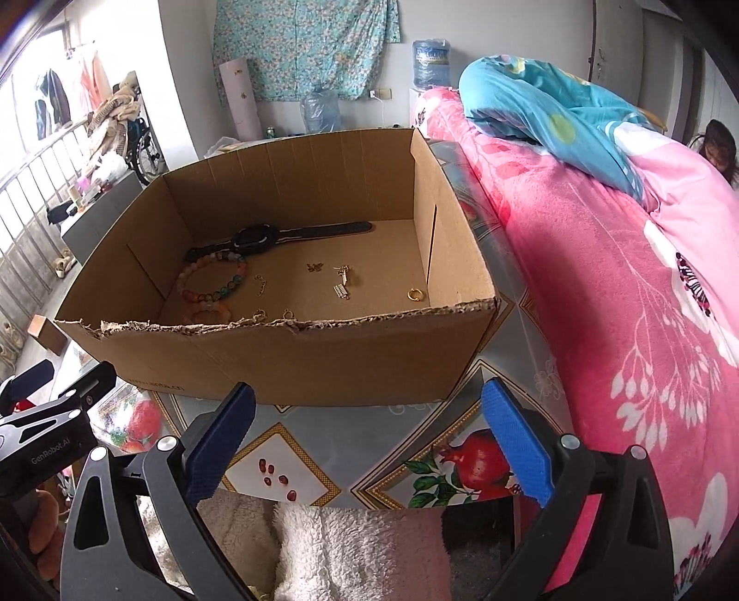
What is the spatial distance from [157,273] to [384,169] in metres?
0.281

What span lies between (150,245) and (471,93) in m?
0.554

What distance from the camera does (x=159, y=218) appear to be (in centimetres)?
26.2

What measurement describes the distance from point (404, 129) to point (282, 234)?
7.10 inches

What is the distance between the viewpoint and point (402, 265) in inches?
10.99

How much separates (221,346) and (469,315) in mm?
112

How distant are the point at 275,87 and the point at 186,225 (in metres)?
2.058

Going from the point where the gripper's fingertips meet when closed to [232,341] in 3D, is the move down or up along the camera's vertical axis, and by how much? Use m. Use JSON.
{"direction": "up", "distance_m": 0.020}

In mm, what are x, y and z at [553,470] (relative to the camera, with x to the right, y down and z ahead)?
(50, 44, 54)

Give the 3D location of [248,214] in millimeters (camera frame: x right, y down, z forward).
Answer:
(-142, -110, 312)

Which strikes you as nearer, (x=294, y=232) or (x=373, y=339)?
(x=373, y=339)

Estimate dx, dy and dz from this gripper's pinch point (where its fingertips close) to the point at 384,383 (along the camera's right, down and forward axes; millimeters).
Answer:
(9, 9, 31)

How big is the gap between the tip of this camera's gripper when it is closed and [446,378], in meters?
0.055

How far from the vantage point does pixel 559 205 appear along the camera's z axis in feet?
0.915

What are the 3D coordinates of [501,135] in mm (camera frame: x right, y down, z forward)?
(262, -328, 432)

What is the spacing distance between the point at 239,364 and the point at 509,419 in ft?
0.423

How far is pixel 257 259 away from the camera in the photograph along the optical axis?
0.301m

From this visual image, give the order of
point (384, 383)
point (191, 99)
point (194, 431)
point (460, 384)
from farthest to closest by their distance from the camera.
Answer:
point (191, 99) > point (460, 384) > point (384, 383) > point (194, 431)

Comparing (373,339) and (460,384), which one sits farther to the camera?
(460,384)

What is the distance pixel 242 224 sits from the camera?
0.323 meters

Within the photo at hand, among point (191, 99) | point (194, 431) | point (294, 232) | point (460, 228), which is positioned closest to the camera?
point (194, 431)

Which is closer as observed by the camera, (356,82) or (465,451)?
(465,451)

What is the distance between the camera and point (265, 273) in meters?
0.286

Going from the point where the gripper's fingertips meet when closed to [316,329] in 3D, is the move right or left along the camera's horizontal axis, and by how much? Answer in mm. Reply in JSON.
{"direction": "left", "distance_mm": 21}

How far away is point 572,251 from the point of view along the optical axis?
23.9 centimetres

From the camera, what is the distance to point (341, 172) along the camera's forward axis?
0.912ft

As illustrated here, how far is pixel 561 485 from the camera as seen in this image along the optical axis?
0.046 meters
